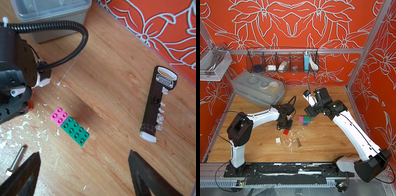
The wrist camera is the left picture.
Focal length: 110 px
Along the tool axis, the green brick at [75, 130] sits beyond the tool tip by 5.0 inches.
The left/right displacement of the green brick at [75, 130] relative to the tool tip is 0.9 inches to the left.
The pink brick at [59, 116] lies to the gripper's left.
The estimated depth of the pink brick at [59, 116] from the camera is 9.9 inches.
